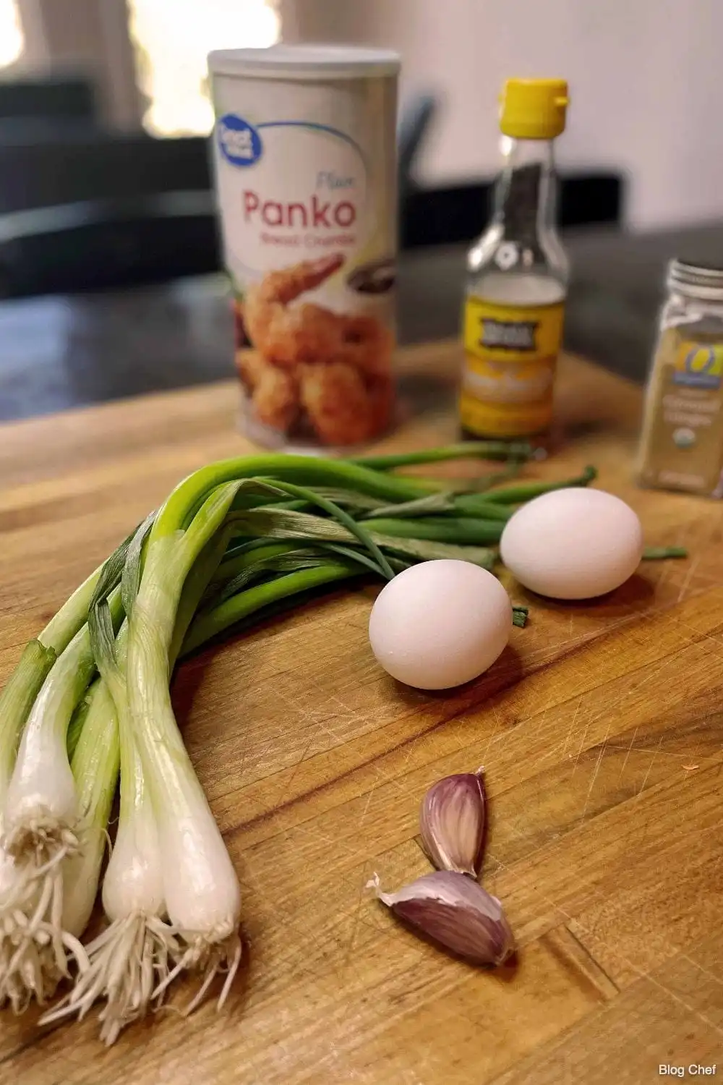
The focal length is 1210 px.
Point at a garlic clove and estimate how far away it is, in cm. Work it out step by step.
Pixel: (454, 915)
Edges: (374, 876), (514, 945)
Apparent size = √((514 - 374)² + (945 - 876)²) = 156 px
Physical size ≈ 4.5 cm
Distance from the camera = focal length × physical size / apparent size = 1210 × 4.5 / 156 = 34.9 cm
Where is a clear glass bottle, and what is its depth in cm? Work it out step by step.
Pixel: (518, 275)
Edges: (502, 437), (538, 79)
Apparent size = √((538 - 502)² + (437 - 79)²) = 360 px
Physical size ≈ 15.9 cm
Distance from the camera = focal length × physical size / apparent size = 1210 × 15.9 / 360 = 53.4 cm
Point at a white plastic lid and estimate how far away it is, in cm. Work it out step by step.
Pixel: (304, 62)
Edges: (208, 62), (399, 62)
Apparent size = 399 - 208 = 191 px
Physical size ≈ 7.7 cm
Distance from the camera = focal length × physical size / apparent size = 1210 × 7.7 / 191 = 48.8 cm
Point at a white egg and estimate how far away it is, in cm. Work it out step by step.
Pixel: (572, 544)
Edges: (499, 549), (642, 538)
Apparent size = √((642 - 499)² + (549 - 538)²) = 143 px
Physical size ≈ 5.2 cm
Distance from the camera = focal length × physical size / apparent size = 1210 × 5.2 / 143 = 44.0 cm
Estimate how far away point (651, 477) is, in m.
0.526
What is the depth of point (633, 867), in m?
0.365
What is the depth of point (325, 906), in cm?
35.7
